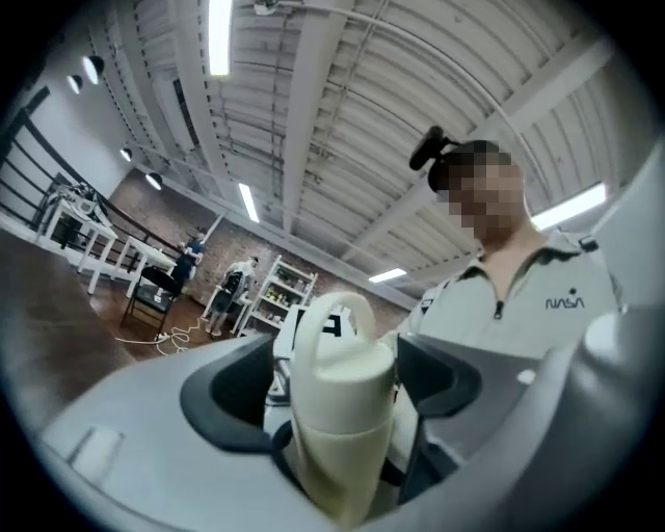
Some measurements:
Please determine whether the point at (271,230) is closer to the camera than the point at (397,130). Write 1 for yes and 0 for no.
0
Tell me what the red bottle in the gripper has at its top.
The bottle is actually pale cream rather than red, and it has a loop handle at its top.
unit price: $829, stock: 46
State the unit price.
829 dollars
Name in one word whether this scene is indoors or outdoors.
Indoors
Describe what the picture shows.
A fisheye view shows a gripper around a pale container with a loop handle, with a person in a light zip-neck top nearby and other people, tables and shelves in the background of a large room.
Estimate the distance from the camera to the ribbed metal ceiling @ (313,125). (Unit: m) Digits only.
1.47
